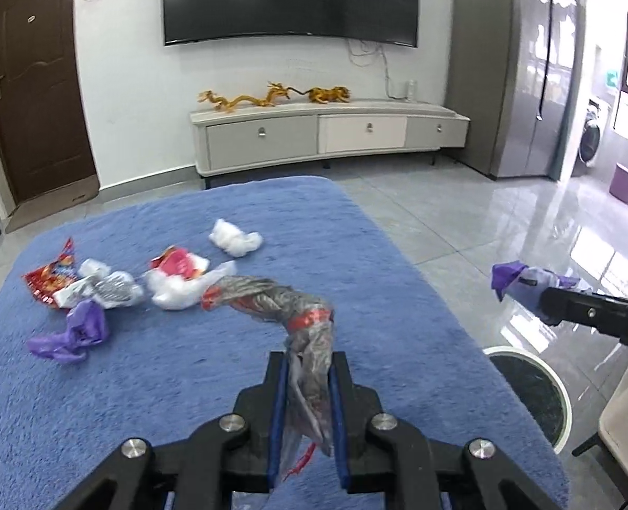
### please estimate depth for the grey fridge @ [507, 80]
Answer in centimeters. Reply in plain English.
Its depth is about 155.6 centimetres.

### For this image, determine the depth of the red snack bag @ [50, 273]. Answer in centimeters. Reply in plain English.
It's 27.2 centimetres away.

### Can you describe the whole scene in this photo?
A black gripper holds a crumpled plastic wrapper over a blue fabric-covered surface scattered with wrappers and crumpled white pieces, while a second gripper on the right holds something purple and white near a round bin. Behind them is a room with a shiny tiled floor, a low cabinet with golden dragon-like figures on it, and a wall-mounted screen. A brown door stands on the left and a tall grey fridge on the right.

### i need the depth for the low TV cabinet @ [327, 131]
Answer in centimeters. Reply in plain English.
I'd say 164.0 centimetres.

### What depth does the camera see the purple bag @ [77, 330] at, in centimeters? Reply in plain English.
Approximately 23.7 centimetres.

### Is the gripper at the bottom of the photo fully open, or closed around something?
It is closed around a crumpled, greyish plastic wrapper with red bands.

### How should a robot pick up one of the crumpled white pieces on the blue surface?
Close the jaws gently around its middle and lift it straight up, since it looks soft and light.

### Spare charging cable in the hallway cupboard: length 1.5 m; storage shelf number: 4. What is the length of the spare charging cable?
1.5 m

